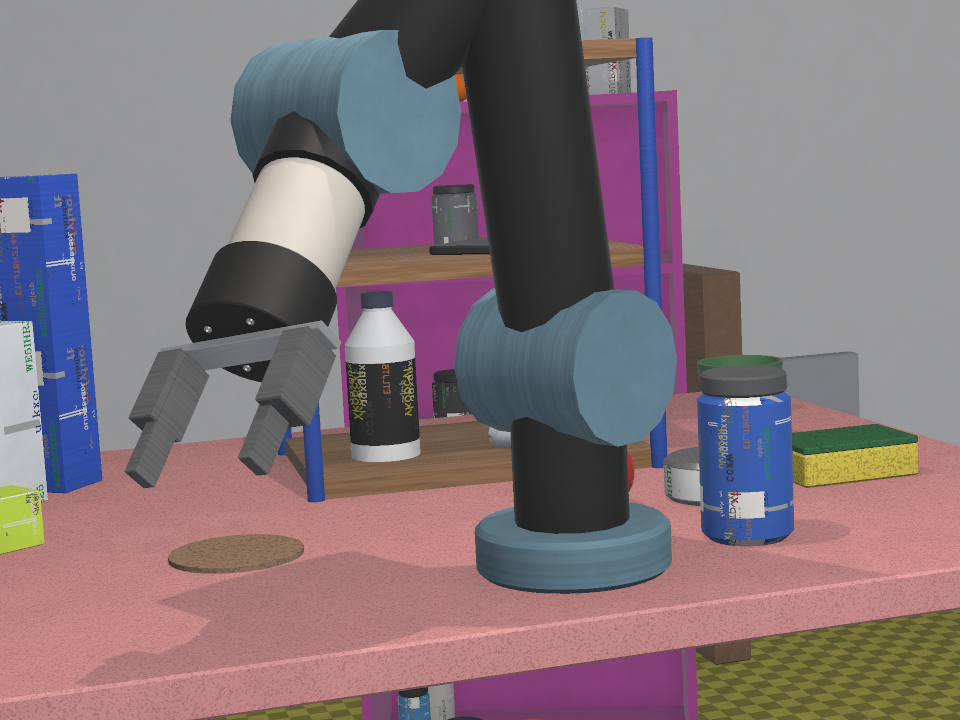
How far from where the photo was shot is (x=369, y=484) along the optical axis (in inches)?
56.87

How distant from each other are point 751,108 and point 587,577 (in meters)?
3.851

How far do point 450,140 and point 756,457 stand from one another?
0.322 meters

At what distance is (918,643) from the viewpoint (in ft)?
12.234

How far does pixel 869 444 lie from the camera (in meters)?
1.397

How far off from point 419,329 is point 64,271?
70.66 inches

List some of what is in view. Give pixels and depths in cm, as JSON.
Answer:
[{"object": "coaster", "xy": [236, 553], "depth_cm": 124.6}, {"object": "sponge", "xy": [852, 455], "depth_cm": 139.3}]

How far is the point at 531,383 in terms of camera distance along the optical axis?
3.622 ft

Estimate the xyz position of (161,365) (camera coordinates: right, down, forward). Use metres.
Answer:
(-0.193, 0.003, 1.004)

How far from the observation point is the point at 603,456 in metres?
1.125

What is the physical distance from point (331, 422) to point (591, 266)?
394.9cm

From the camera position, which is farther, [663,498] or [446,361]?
[446,361]

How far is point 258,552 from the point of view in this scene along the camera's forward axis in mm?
1245

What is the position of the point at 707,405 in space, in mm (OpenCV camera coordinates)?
(165, 33, 1202)

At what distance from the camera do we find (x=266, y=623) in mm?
1073

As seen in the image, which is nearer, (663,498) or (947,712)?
(663,498)

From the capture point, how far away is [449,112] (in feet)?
3.573

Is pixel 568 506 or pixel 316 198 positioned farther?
pixel 568 506
